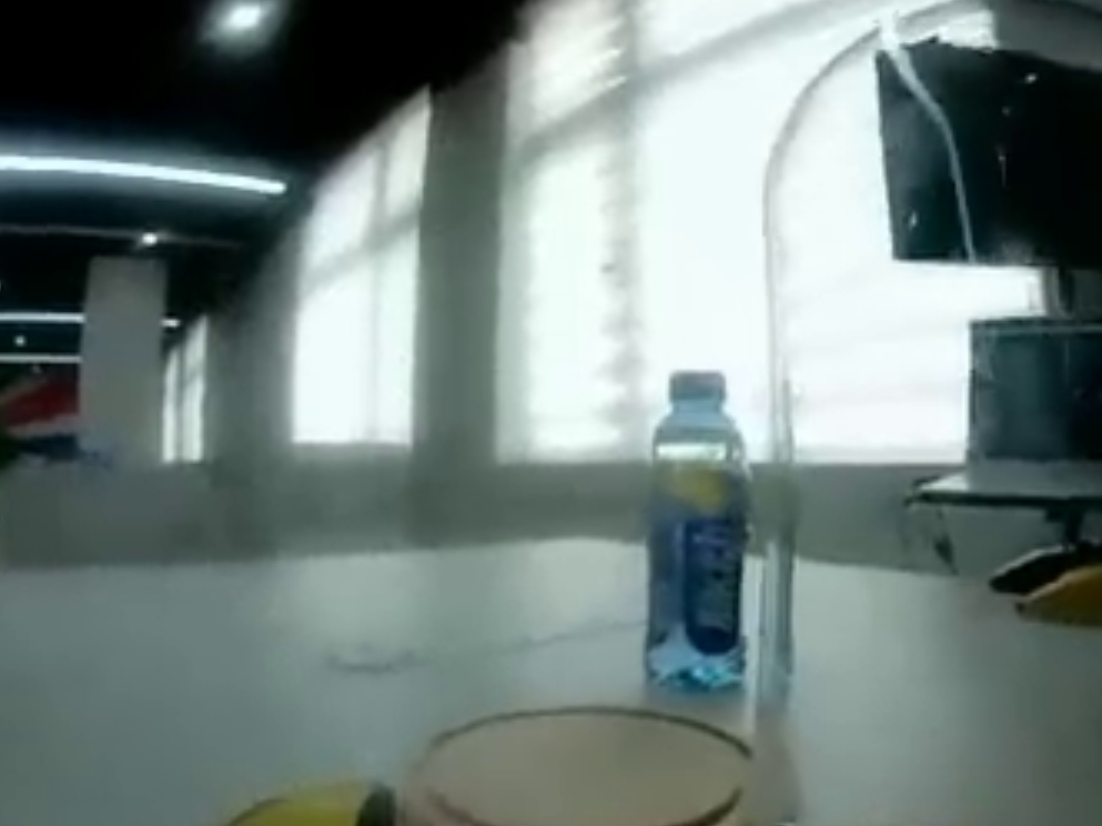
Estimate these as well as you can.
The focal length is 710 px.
the bottle length: 213mm
width across the bottle: 64mm
the bottle distance from lens: 452mm
